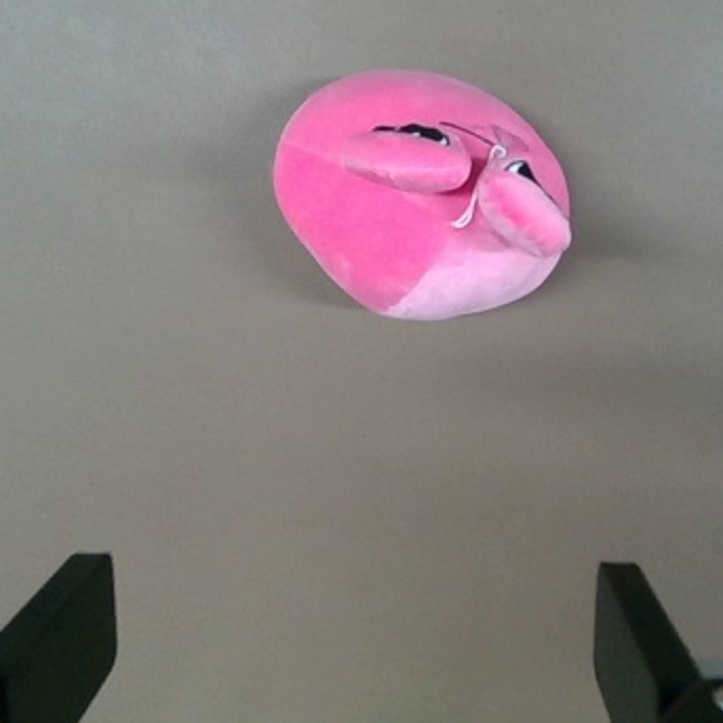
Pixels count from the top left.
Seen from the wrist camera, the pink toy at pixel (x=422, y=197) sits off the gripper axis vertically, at 9cm up.
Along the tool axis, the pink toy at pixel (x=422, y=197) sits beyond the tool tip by 28cm.
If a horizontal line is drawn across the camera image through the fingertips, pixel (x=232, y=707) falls below it.
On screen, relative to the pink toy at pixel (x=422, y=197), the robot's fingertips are lower.
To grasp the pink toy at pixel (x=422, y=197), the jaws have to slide right.
